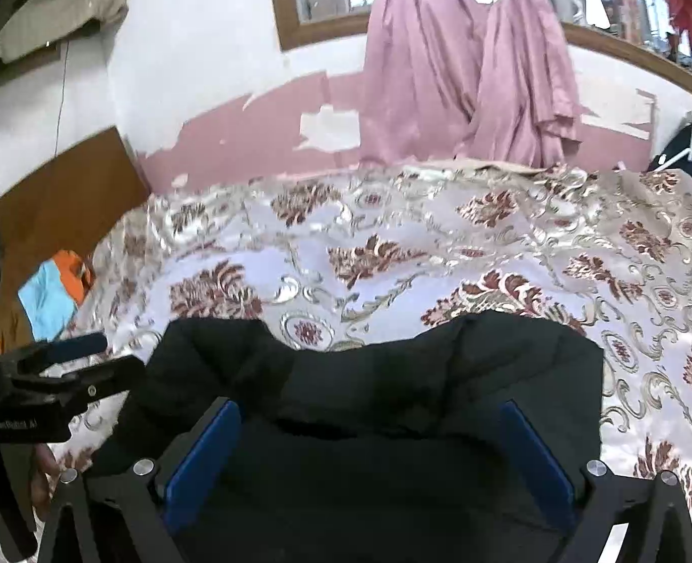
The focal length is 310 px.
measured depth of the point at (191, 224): 33.5 inches.
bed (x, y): (517, 255)
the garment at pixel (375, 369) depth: 11.1 inches.
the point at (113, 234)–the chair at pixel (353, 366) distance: No chair in view.
